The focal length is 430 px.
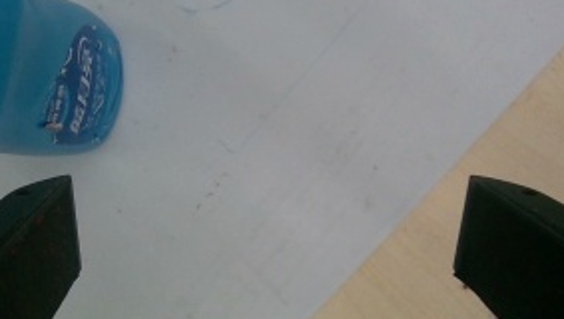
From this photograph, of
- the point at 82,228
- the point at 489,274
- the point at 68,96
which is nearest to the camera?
the point at 489,274

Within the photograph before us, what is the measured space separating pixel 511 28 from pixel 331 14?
126 millimetres

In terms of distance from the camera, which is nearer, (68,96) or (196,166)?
(68,96)

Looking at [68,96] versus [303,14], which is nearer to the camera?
[68,96]

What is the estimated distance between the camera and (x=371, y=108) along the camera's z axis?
31.7 cm

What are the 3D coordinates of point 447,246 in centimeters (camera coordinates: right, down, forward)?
(12.1, 6.4, 33.6)

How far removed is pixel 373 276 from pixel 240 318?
10.4cm

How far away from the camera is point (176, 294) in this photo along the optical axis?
0.31 metres

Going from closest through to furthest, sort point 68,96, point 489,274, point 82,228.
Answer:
1. point 489,274
2. point 68,96
3. point 82,228

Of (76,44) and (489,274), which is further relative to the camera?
(76,44)

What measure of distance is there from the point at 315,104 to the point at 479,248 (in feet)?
0.74

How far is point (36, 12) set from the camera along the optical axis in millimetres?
170

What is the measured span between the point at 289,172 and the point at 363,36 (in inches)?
4.24

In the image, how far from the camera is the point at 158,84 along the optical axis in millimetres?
299

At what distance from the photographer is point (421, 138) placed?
32.3 cm

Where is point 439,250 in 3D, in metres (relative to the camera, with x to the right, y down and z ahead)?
(0.115, 0.067, 0.335)

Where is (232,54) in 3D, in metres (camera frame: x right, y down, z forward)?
(-0.035, -0.073, 0.303)

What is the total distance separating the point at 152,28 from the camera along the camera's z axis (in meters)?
0.30

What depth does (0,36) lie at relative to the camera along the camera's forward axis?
0.14m

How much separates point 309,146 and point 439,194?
0.10 metres

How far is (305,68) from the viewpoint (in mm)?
310

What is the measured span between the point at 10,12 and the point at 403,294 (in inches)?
12.08

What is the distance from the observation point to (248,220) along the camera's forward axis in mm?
312
